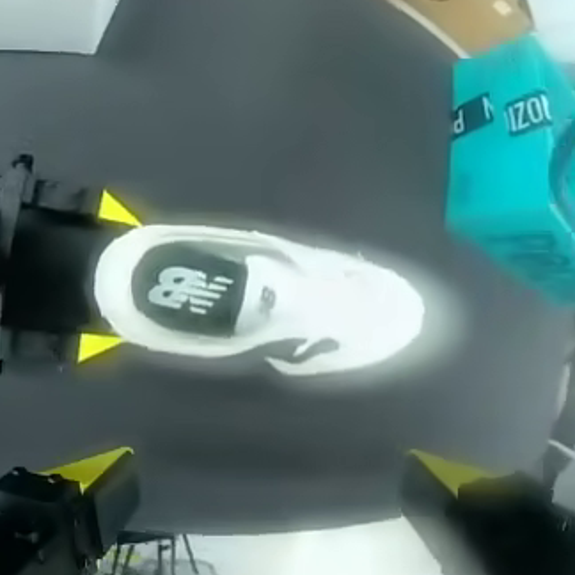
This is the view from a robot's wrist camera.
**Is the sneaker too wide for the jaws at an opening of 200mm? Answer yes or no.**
no

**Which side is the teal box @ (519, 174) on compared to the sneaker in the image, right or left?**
right

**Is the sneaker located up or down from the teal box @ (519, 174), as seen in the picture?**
down

